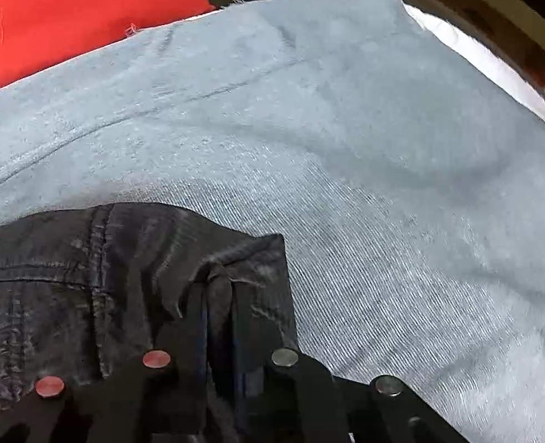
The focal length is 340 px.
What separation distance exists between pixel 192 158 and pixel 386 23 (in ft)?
0.757

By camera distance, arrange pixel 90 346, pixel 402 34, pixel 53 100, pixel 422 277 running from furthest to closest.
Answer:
pixel 402 34 → pixel 53 100 → pixel 422 277 → pixel 90 346

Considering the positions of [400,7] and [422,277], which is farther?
[400,7]

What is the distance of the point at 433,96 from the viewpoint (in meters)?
0.222

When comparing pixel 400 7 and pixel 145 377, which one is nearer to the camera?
pixel 145 377

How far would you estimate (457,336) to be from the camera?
0.143 m

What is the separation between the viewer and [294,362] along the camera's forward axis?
3.02 inches

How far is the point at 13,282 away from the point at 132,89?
14.8 centimetres

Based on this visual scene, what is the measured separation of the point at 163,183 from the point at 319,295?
0.095 m

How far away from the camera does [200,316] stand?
0.092 m

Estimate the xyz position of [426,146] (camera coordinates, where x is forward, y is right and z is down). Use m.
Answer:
(0.197, 0.099, -0.045)

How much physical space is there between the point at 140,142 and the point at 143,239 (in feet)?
0.269

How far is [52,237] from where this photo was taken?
12.4 cm

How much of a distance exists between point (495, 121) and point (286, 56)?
6.76 inches

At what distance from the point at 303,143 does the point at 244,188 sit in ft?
0.147

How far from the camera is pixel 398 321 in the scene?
0.145 meters

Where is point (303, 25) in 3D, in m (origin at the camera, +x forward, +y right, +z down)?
(0.250, 0.032, -0.160)

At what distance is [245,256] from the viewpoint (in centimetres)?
11.7

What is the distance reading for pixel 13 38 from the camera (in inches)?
9.53

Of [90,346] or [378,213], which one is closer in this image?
[90,346]

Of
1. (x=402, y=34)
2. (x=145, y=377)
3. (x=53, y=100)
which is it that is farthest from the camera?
(x=402, y=34)

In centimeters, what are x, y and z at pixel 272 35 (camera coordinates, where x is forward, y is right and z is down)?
(24.0, 0.5, -14.4)

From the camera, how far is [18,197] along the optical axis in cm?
15.7
